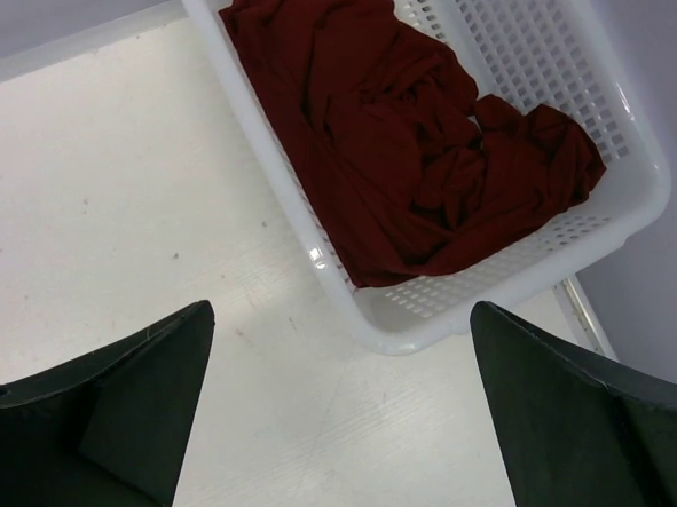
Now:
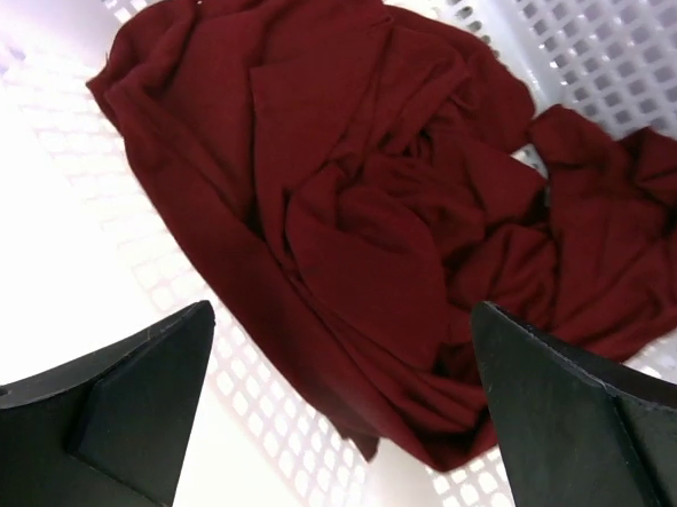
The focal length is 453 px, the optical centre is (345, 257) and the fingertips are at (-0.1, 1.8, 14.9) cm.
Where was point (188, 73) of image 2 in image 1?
[278, 22]
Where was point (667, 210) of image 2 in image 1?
[548, 153]
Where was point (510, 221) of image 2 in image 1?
[459, 145]
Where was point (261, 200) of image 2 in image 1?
[312, 100]
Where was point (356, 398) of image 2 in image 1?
[358, 221]
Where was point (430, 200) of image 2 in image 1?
[415, 118]
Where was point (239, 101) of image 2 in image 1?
[306, 44]
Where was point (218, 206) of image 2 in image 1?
[288, 95]
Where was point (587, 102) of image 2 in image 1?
[508, 94]
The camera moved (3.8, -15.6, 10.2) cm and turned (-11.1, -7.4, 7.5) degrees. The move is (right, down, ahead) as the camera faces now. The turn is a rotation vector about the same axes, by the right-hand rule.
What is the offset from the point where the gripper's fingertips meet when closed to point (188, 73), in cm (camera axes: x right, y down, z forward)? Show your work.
Same point in image 1: (278, 22)
Lens distortion: small
With the camera's turn undone = (278, 22) rotated by (11.1, 7.4, -7.5) degrees = (293, -89)
Disparity in y = -89 - 73 = -162 px
Pixels from centre = -89 - 257 = -346 px
Depth = (focal length * move down - pixels from centre * move ahead) / disparity = (453 * (-15.6) - (-346) * 10.2) / (-162) = (-7066.8 - (-3529.2)) / (-162) = -3537.6 / (-162) = 21.8 cm
Right of the camera: about -7.7 cm
Down from the camera: about -9.0 cm
From the fingertips = (right, down, depth) - fingertips = (-7.7, -9.0, 21.8) - (-0.1, 1.8, 14.9) = (-7.6, -10.8, 6.9) cm
Is that point where the fingertips would close? no
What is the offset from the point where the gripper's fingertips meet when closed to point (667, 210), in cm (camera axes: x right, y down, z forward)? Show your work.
Same point in image 1: (548, 153)
Lens distortion: small
With the camera's turn undone = (548, 153) rotated by (11.1, 7.4, -7.5) degrees = (618, 9)
Disparity in y = 9 - 210 = -201 px
Pixels from centre = 9 - 257 = -248 px
Depth = (focal length * move down - pixels from centre * move ahead) / disparity = (453 * (-15.6) - (-248) * 10.2) / (-201) = (-7066.8 - (-2529.6)) / (-201) = -4537.2 / (-201) = 22.6 cm
Right of the camera: about 16.3 cm
Down from the camera: about -2.4 cm
From the fingertips = (right, down, depth) - fingertips = (16.3, -2.4, 22.6) - (-0.1, 1.8, 14.9) = (16.4, -4.2, 7.7) cm
Is that point where the fingertips would close? no
